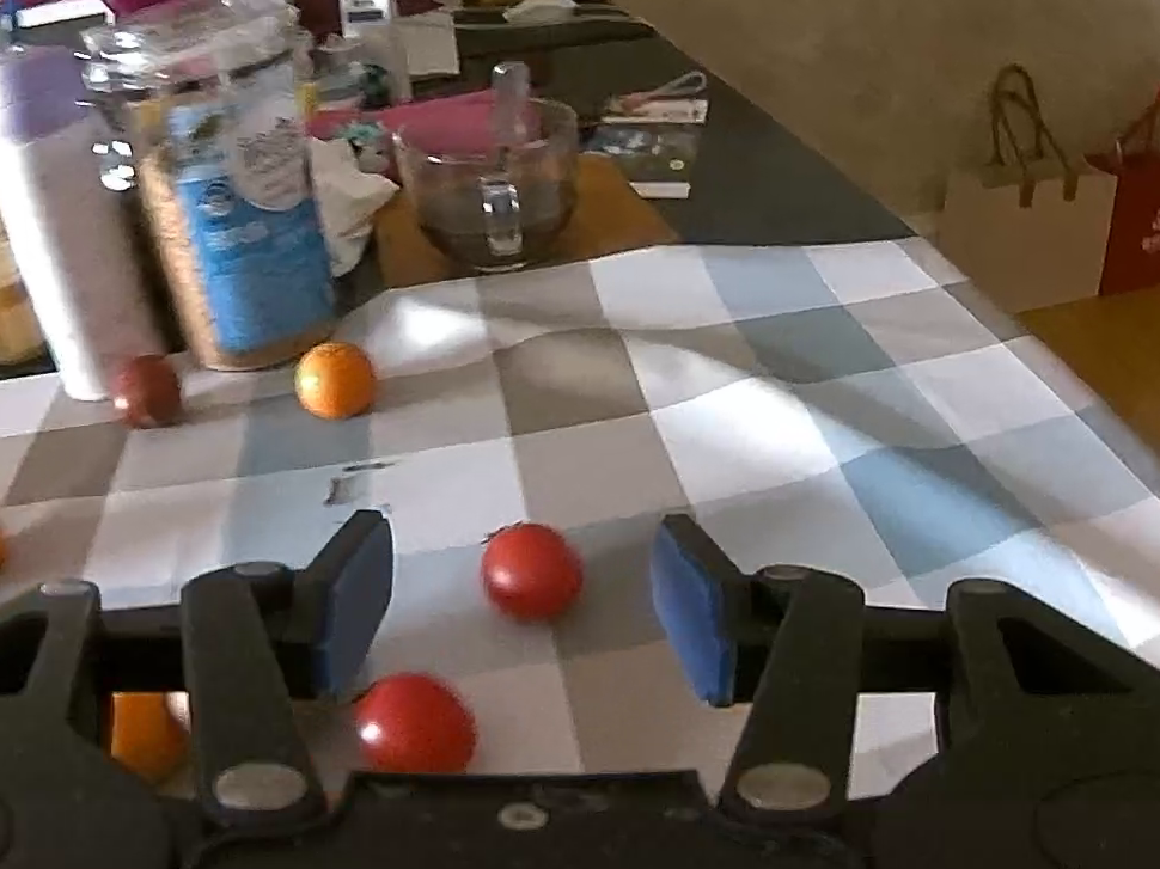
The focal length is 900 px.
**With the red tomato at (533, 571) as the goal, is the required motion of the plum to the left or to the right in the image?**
Right.

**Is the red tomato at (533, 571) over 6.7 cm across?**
No.

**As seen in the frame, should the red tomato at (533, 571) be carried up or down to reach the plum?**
Up.

